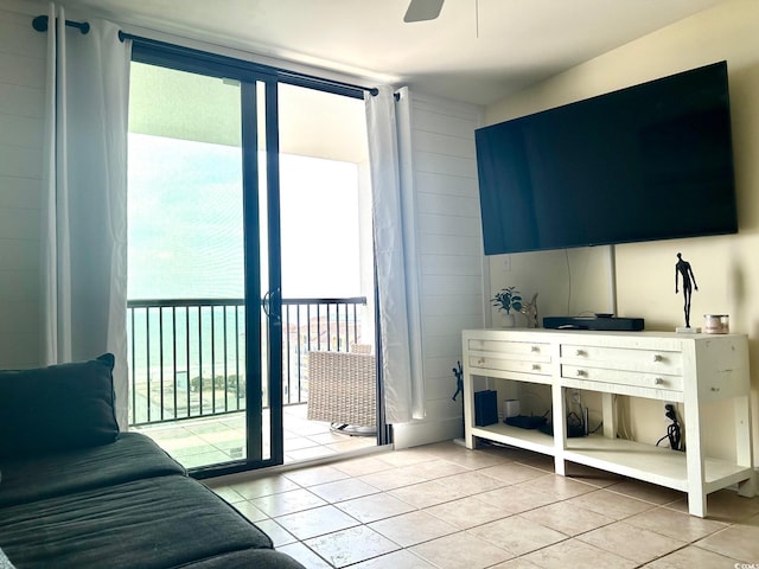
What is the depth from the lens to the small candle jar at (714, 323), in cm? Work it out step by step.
Edge pixels: (703, 324), (729, 324)
Physical size parallel to the image plane: about 12.1 cm
Apparent size = 729 - 703 = 26 px
Focal length: about 540 px
Distance from the camera = focal length * physical size / apparent size = 540 * 12.1 / 26 = 251.3 cm
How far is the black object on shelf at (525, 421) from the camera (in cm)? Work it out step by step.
Edge pixels: (503, 421), (547, 423)
Physical size parallel to the image plane: about 28.5 cm
Apparent size = sqrt((547 - 503)^2 + (423 - 421)^2) = 44 px
Distance from the camera = focal length * physical size / apparent size = 540 * 28.5 / 44 = 349.8 cm
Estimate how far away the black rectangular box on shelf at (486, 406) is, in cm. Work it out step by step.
Edge pixels: (485, 390), (487, 426)
Physical size parallel to the image plane: about 24.3 cm
Apparent size = sqrt((487 - 485)^2 + (426 - 390)^2) = 36 px
Distance from the camera = focal length * physical size / apparent size = 540 * 24.3 / 36 = 364.5 cm
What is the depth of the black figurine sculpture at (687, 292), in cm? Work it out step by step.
Edge pixels: (686, 260), (686, 328)
Physical size parallel to the image plane: about 34.9 cm
Apparent size = 328 - 260 = 68 px
Distance from the camera = focal length * physical size / apparent size = 540 * 34.9 / 68 = 277.1 cm
